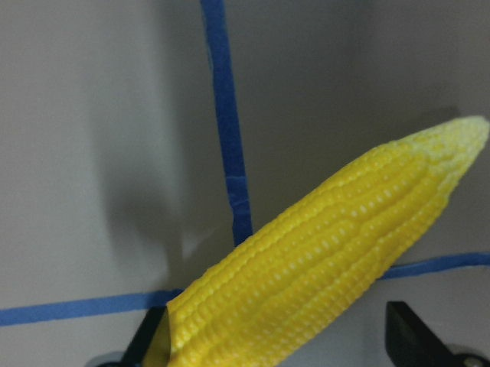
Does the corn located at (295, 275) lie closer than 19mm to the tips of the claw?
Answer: No
